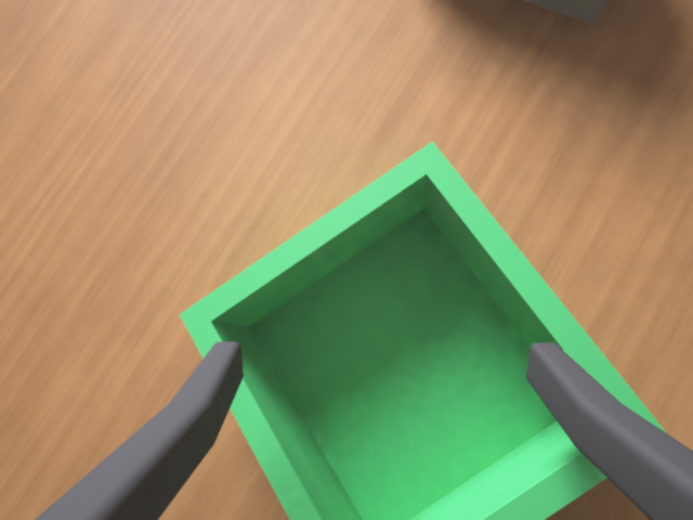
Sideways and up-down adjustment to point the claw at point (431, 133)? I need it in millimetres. 24 right, 58 up
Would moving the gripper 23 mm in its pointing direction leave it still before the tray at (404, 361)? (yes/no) yes
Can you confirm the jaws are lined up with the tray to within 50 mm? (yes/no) yes
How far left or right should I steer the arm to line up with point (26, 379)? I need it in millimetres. 146 left
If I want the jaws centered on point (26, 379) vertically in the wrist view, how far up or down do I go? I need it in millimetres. 42 down
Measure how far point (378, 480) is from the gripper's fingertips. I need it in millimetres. 62
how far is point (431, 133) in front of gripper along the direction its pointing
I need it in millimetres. 82
